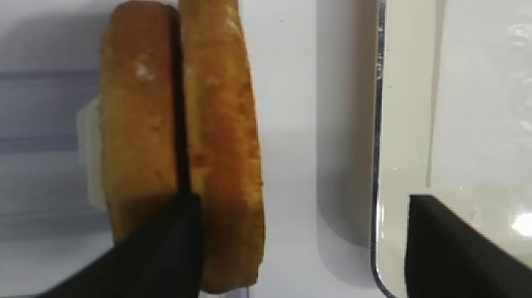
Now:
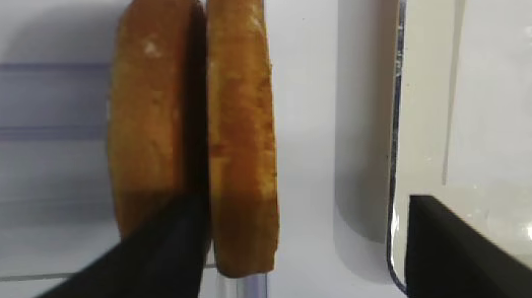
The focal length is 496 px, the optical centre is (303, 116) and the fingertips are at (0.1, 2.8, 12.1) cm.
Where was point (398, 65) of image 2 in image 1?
[379, 68]
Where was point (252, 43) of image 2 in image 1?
[230, 46]
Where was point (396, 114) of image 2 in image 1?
[378, 118]
